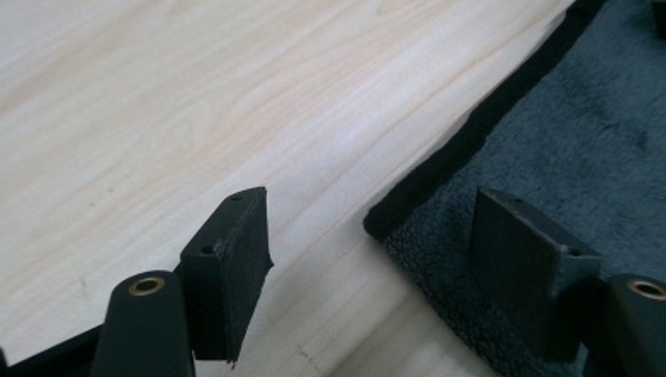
How much more depth does the spot at (196, 138) have than the spot at (252, 298)?
Answer:
6.2 cm
Is the spot at (141, 208) more distant from the camera than 5.7 cm? True or false?
Answer:
true
Camera distance of the spot at (513, 45)?
Answer:
16.4 cm
Depth of the spot at (542, 136) from the viewer?
Answer:
14.0 cm
Depth of the spot at (80, 34) from the viewer?
Answer:
17.4 cm
how far away is the spot at (542, 136) from the spot at (196, 138)
Answer:
13.5 cm
How far is the spot at (141, 208) away from the spot at (513, 45)?
Answer:
17.0 cm
